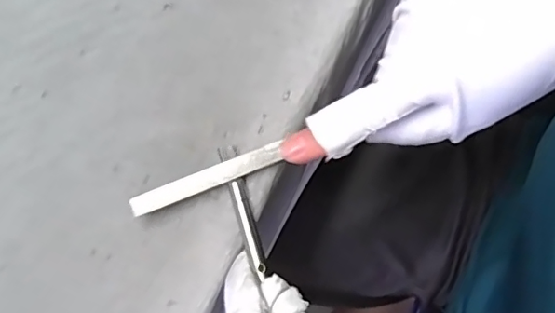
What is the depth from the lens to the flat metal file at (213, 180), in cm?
25.6
